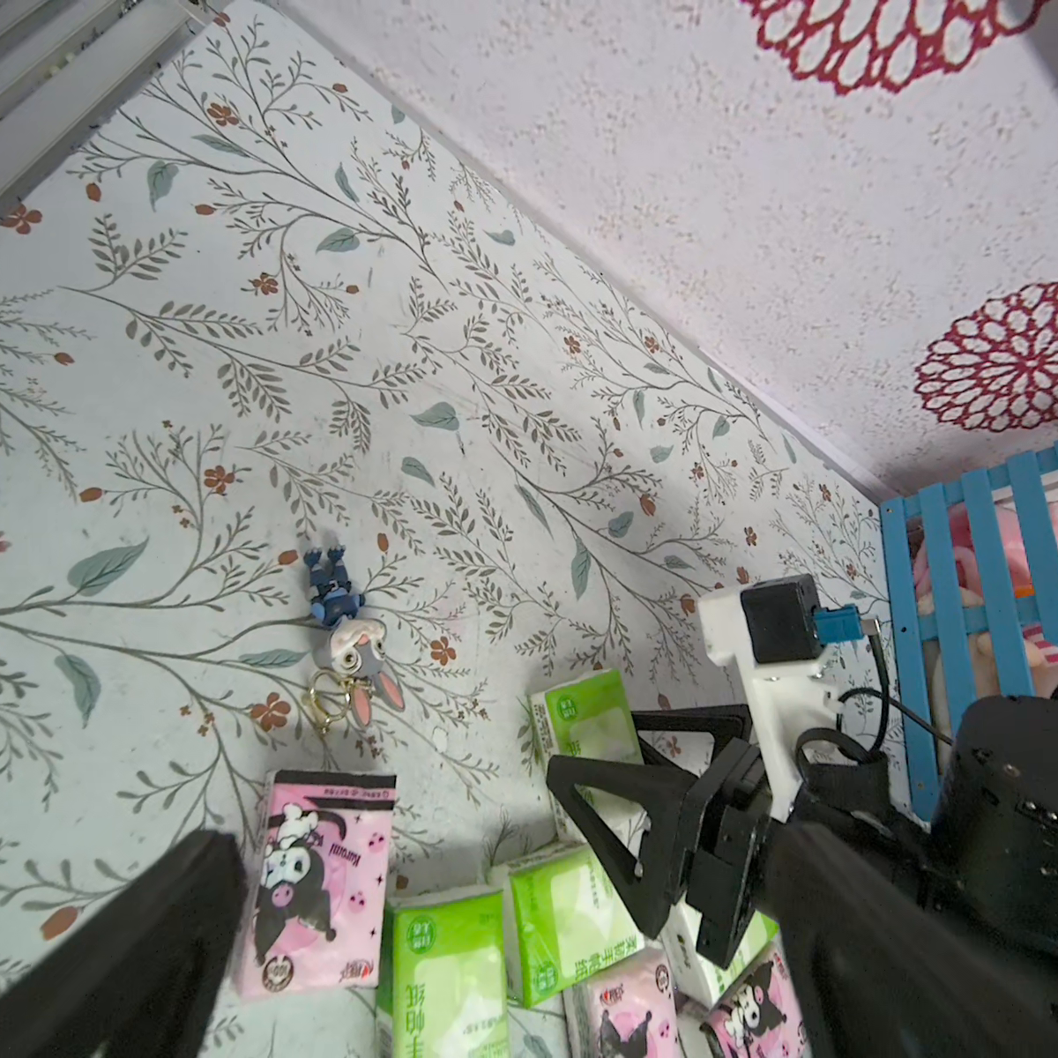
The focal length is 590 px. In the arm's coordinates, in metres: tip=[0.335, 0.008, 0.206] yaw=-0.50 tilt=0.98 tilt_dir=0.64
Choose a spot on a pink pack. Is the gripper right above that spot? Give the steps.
Pink pack: pixel (313, 931)
Spot straight below the gripper: (286, 816)
Gap right in the image ≈ 0.015 m
Gap up in the image ≈ -0.038 m
Image right, in the arm's axes = (cos(yaw), sin(yaw)) = (cos(-0.50), sin(-0.50)) = (0.878, -0.479)
Image up, in the arm's axes = (-sin(yaw), cos(yaw)) = (0.479, 0.878)
Move = gap right · image right + gap up · image up = 0.015 · (0.878, -0.479) + (-0.038) · (0.479, 0.878) = (-0.005, -0.041) m
New position = tip + move = (0.335, 0.008) + (-0.005, -0.041) = (0.330, -0.033) m
Distance to move = √((-0.005)² + (-0.041)²) = 0.041 m
Lined up (within 0.02 m)? 0.041 ≥ 0.02, so no
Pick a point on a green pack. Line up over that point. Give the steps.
Green pack: pixel (443, 935)
Spot straight below the gripper: (286, 816)
Gap right in the image ≈ 0.070 m
Gap up in the image ≈ -0.045 m
Image right, in the arm's axes = (cos(yaw), sin(yaw)) = (cos(-0.50), sin(-0.50)) = (0.878, -0.479)
Image up, in the arm's axes = (-sin(yaw), cos(yaw)) = (0.479, 0.878)
Move = gap right · image right + gap up · image up = 0.070 · (0.878, -0.479) + (-0.045) · (0.479, 0.878) = (0.040, -0.073) m
New position = tip + move = (0.335, 0.008) + (0.040, -0.073) = (0.375, -0.065) m
Distance to move = √(0.040² + (-0.073)²) = 0.083 m
Lined up before moving (within 0.02 m)? 0.083 ≥ 0.02, so no
